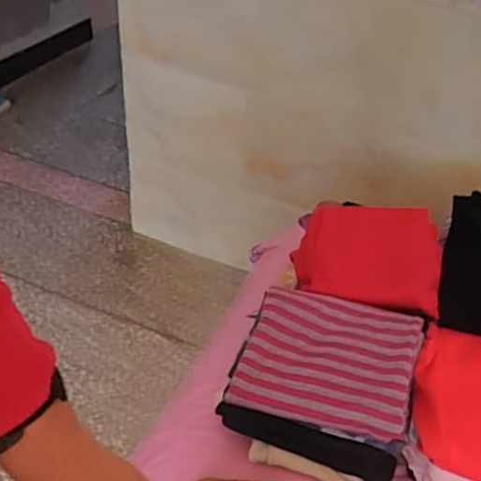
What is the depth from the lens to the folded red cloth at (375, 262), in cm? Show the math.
Opposite edges: (291, 257), (442, 257)
True span across the view ≈ 22.4 cm
Span in pixels = 442 - 291 = 151 px
Focal length ≈ 570 px
Distance from the camera = focal length · true span / span in pixels = 570 · 22.4 / 151 = 84.6 cm
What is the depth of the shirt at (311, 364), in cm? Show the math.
Opposite edges: (235, 360), (410, 400)
True span across the view ≈ 22.7 cm
Span in pixels = √((410 - 235)² + (400 - 360)²) = 180 px
Distance from the camera = focal length · true span / span in pixels = 570 · 22.7 / 180 = 71.9 cm
